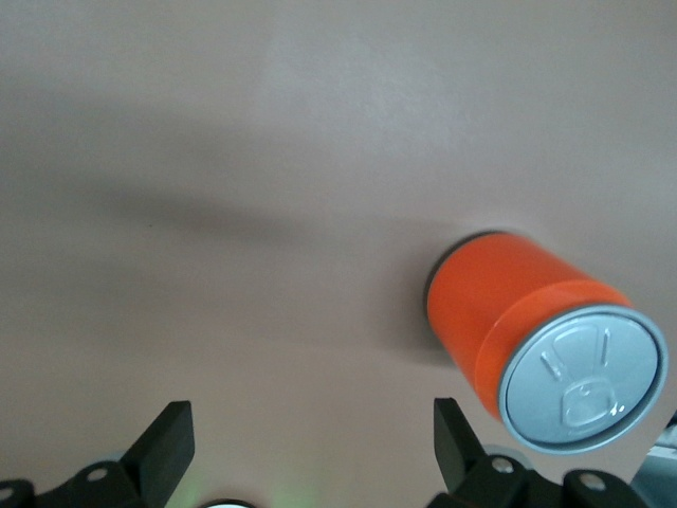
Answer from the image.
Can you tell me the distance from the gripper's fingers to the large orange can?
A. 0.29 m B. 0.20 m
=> A. 0.29 m
